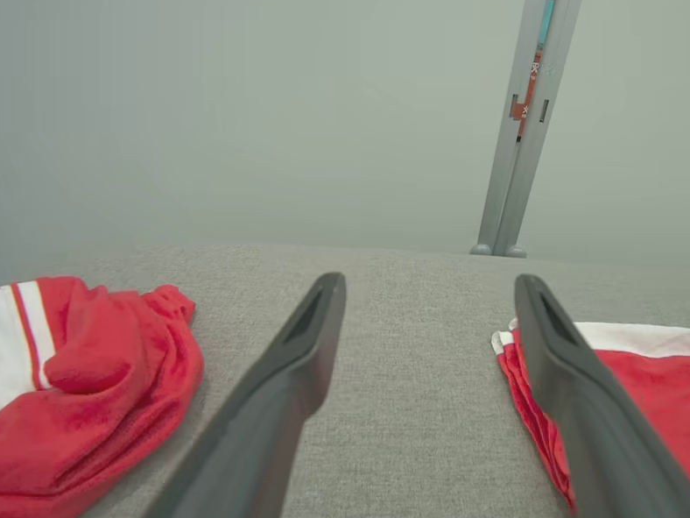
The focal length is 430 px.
Q1. please estimate depth for the garment at (31,436)
a. 10.5cm b. 20.5cm c. 5.3cm d. 40.3cm
A1. b.

Q2. distance from camera to point (130,230)?
a. 9.2cm b. 19.0cm c. 79.9cm d. 38.9cm
A2. c.

Q3. Which sits further from the lens, point (359,447) or point (415,199)?
a. point (359,447) b. point (415,199)
A3. b.

Q4. Looking at this photo, what's the depth of point (124,33)?
a. 64.8cm b. 131.3cm c. 266.4cm d. 31.9cm
A4. a.

Q5. Please tell me whether point (255,444) or point (399,288) is farther from the camera.
a. point (399,288) b. point (255,444)
A5. a.

Q6. So how far away from us is point (414,0) in this picture?
a. 12.6cm b. 27.2cm c. 58.7cm
A6. c.

